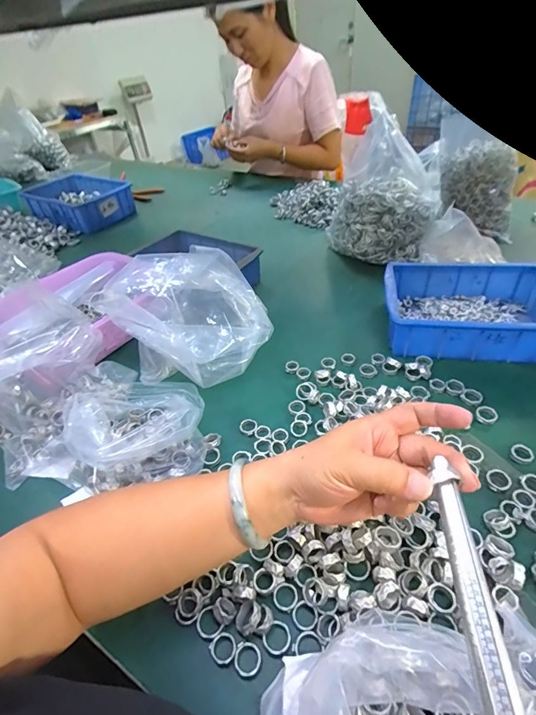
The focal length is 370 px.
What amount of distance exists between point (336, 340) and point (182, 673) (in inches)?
17.72

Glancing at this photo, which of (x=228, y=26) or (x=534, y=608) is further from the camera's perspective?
(x=228, y=26)

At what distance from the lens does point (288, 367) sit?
549 millimetres

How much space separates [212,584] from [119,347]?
421mm

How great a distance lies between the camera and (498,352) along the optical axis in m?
0.514

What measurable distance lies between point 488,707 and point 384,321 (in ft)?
1.668

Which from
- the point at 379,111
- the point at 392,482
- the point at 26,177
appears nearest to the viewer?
the point at 392,482

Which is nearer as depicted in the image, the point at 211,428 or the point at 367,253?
the point at 211,428

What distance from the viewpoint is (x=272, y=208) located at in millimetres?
1043

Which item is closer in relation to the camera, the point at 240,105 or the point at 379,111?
the point at 379,111

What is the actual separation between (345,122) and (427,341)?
194.9 cm

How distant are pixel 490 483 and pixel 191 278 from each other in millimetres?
445

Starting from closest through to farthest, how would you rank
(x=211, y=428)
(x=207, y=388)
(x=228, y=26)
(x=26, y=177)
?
(x=211, y=428)
(x=207, y=388)
(x=228, y=26)
(x=26, y=177)

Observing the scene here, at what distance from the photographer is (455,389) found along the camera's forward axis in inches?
19.31

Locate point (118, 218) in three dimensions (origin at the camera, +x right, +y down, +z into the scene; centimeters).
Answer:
(-43.4, -40.5, 107.0)

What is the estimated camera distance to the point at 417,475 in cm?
22.9

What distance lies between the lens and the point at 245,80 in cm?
120.8

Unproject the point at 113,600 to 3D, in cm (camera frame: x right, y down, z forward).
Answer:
(-11.2, 17.7, 26.8)

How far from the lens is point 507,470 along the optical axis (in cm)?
40.4

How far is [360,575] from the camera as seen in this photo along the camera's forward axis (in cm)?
33.4

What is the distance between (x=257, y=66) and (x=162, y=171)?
450 millimetres

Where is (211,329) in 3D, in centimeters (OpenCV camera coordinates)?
(-7.4, -3.6, 48.5)

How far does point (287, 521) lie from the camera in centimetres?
27.6
